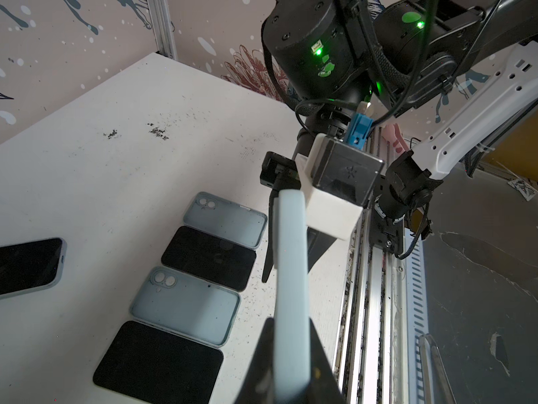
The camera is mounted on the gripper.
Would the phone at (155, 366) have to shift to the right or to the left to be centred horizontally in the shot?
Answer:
Right
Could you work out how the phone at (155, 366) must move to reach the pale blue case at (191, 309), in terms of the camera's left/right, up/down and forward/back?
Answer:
Right: 27 millimetres, up: 48 millimetres, forward: 49 millimetres
